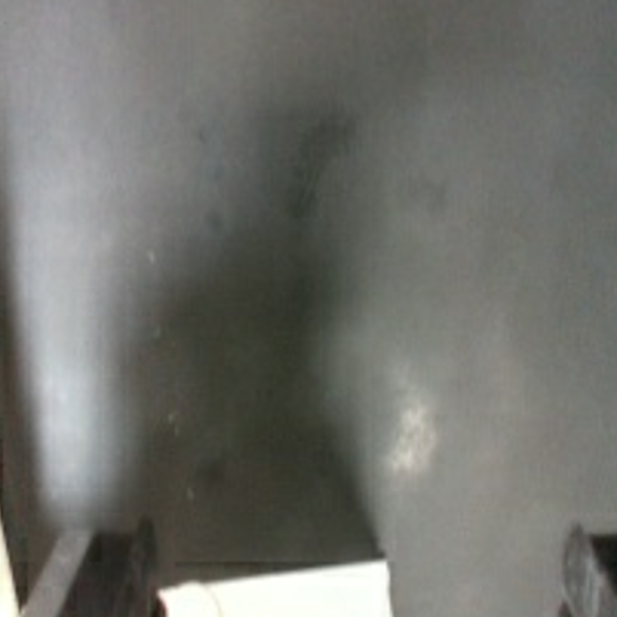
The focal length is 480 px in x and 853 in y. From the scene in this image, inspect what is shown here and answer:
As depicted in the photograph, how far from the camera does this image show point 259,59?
0.12m

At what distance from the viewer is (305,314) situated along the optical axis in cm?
13.4

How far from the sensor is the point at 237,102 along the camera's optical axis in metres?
0.12

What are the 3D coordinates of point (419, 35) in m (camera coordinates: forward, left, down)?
(0.118, -0.027, -0.038)

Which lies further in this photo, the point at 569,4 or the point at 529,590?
the point at 529,590

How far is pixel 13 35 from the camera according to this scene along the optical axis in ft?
0.38

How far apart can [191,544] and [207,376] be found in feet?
0.11

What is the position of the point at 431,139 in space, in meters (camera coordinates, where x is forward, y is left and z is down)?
(0.124, -0.032, -0.024)

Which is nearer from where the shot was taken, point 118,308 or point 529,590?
point 118,308

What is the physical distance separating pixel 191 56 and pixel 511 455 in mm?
112

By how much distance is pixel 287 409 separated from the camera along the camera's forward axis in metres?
0.14

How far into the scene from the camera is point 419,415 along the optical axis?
143mm

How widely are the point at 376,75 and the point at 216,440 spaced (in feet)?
0.24

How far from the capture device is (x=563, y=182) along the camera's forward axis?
0.13m

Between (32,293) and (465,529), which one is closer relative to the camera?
(32,293)

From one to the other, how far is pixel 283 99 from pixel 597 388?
10.5cm

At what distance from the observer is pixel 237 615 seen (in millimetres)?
157

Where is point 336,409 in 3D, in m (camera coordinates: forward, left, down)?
(0.141, -0.008, 0.017)

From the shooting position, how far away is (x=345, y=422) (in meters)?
0.14

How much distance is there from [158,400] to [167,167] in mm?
38

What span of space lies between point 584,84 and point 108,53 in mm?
118
